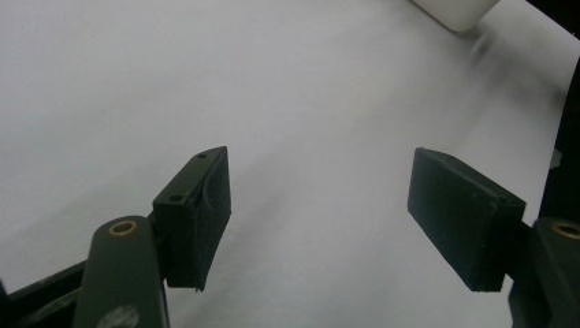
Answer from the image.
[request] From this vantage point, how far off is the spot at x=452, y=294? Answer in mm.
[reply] It's 170 millimetres away.
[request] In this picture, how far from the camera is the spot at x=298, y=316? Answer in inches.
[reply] It's 5.5 inches away.
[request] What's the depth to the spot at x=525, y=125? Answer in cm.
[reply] I'd estimate 28.2 centimetres.
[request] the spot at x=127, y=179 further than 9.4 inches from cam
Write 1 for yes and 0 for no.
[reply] 0
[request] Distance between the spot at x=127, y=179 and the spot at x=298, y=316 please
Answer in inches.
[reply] Somewhere around 4.1 inches.
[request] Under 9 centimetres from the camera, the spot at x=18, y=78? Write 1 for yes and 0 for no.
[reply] 0
